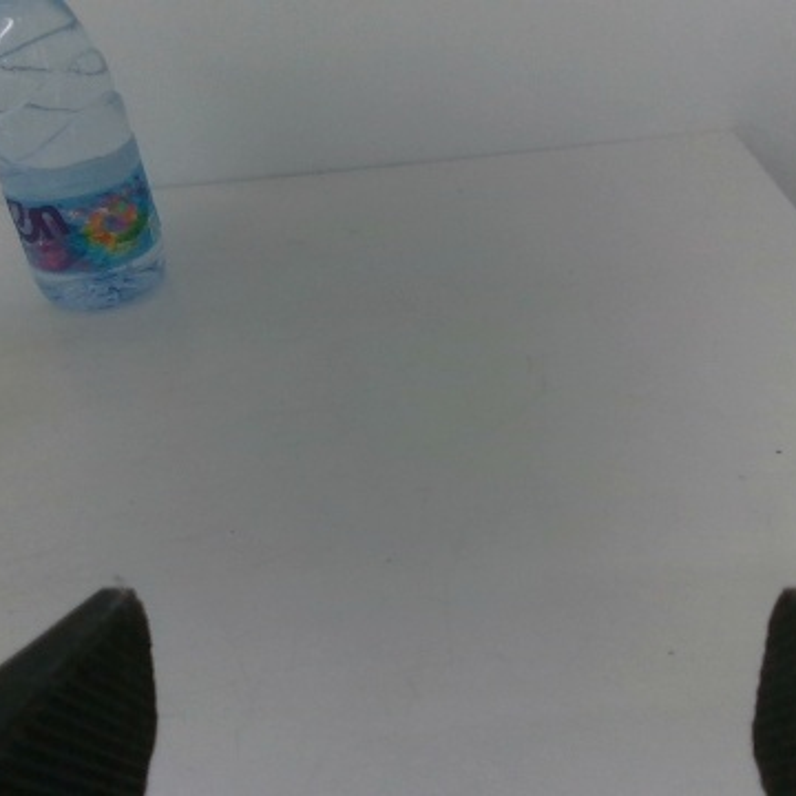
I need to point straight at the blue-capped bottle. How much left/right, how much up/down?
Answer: Left by 16.0 cm, up by 2.8 cm.
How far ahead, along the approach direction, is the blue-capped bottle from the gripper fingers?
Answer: 35.8 cm.
